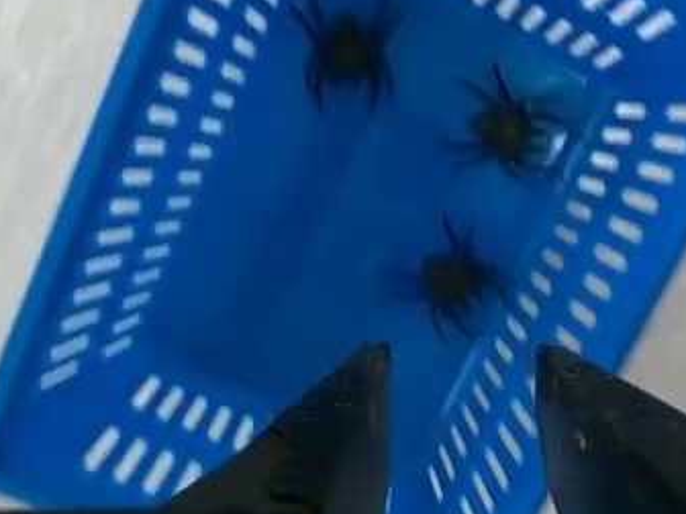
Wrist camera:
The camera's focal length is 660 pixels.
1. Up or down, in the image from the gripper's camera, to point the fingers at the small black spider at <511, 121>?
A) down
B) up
B
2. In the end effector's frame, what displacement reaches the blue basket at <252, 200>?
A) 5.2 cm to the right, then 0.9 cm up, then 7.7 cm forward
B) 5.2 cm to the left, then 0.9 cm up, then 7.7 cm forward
B
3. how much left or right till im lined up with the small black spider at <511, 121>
1.8 cm to the right.
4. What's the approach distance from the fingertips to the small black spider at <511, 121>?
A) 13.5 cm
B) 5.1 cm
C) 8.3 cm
C
